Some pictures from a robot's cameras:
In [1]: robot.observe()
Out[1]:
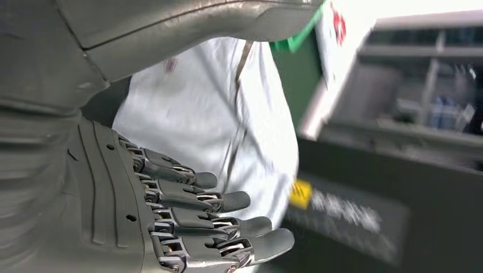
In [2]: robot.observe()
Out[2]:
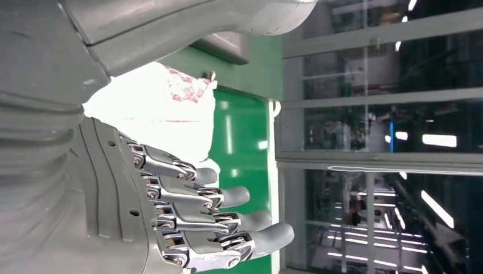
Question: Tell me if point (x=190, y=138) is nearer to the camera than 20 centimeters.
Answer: no

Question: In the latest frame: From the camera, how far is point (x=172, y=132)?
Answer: roughly 35.1 centimeters

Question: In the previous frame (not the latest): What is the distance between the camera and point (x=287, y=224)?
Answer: roughly 23.4 centimeters

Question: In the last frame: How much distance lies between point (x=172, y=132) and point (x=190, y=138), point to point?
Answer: roughly 4.6 centimeters

